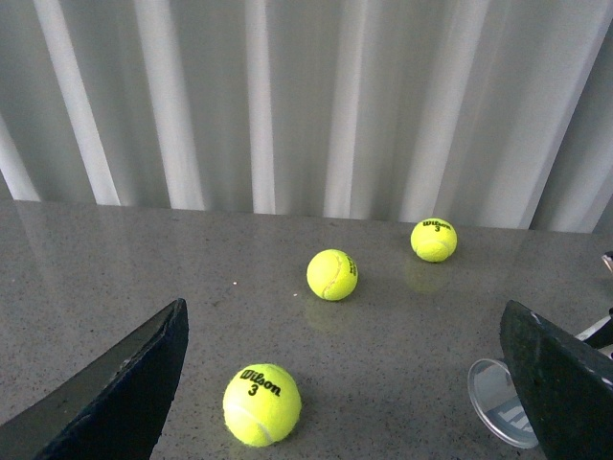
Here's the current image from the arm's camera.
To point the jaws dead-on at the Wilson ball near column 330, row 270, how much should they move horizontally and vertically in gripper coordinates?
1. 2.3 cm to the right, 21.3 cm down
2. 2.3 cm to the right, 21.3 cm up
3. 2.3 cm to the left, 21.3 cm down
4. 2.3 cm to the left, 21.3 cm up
1
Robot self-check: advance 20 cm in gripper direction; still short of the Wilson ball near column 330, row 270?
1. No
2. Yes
2
